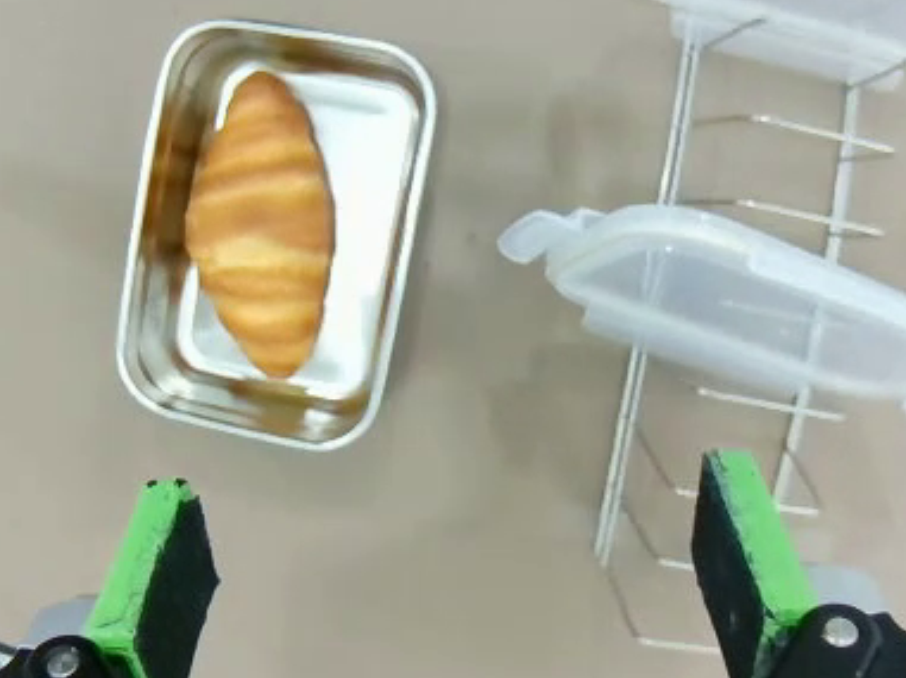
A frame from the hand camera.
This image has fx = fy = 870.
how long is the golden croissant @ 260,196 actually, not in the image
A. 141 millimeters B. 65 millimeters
A
